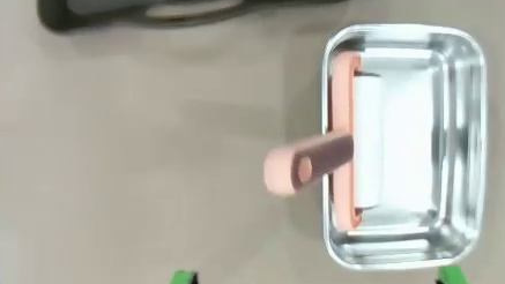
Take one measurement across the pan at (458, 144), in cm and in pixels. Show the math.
True size ≈ 18.7 cm
Opposite edges: (403, 24), (403, 269)
Size in pixels = 269 - 24 = 245 px
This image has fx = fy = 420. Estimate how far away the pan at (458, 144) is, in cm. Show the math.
Depth = focal length * true size / size in pixels = 420 * 18.7 / 245 = 32.1 cm
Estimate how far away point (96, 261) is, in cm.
35.8
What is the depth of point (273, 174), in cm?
19.8
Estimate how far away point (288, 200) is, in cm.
36.3
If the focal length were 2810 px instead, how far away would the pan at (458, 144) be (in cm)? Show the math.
Depth = focal length * true size / size in pixels = 2810 * 18.7 / 245 = 214.5 cm
